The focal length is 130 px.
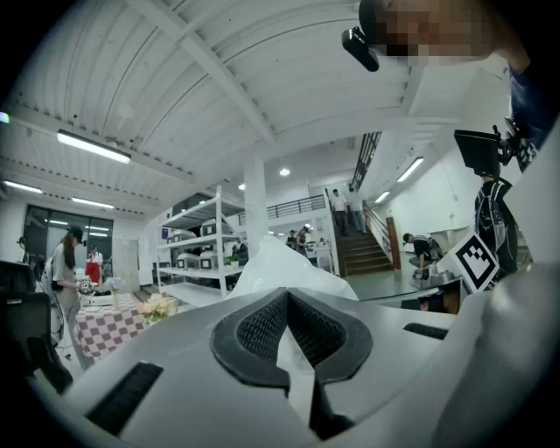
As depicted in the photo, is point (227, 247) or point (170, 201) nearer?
point (170, 201)

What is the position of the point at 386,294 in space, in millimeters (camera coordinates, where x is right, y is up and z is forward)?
(1601, -1128, 1617)

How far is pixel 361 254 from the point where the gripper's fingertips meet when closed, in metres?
4.054

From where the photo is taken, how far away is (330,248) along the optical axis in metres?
3.566

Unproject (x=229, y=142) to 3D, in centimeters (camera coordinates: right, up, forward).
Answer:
(-86.3, 128.5, 184.6)

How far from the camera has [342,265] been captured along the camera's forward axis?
298.2 cm

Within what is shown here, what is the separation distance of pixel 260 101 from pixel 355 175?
5.564 metres

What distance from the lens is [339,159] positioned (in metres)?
6.380

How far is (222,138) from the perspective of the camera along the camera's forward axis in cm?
174.2

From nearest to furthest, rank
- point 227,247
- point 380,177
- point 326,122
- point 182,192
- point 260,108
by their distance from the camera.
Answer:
point 260,108 < point 326,122 < point 182,192 < point 380,177 < point 227,247

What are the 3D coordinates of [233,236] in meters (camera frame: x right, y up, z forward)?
(-0.634, -0.179, 1.598)

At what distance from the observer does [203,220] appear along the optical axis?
2177 mm

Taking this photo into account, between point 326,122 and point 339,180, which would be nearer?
point 326,122

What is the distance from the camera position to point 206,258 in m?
1.614

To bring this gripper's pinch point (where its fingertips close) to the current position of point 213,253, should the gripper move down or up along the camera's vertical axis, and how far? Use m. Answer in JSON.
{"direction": "down", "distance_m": 0.361}

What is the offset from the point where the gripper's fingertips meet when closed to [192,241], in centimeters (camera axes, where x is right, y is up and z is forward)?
(-118.0, -19.7, 138.3)

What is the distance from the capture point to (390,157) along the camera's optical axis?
2.372 m

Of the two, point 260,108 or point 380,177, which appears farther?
point 380,177

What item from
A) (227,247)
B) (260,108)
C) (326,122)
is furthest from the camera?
(227,247)

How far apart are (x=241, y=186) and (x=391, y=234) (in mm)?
6848

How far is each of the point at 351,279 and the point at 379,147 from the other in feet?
10.230

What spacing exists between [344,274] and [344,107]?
130.20 inches

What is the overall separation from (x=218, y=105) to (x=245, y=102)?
41.7 centimetres

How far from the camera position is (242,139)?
1853mm

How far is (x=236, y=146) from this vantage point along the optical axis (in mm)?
1972

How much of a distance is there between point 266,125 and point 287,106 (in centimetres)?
37.3

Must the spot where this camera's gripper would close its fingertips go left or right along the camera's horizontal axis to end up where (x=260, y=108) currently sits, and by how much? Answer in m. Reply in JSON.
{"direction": "left", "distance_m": 0.303}
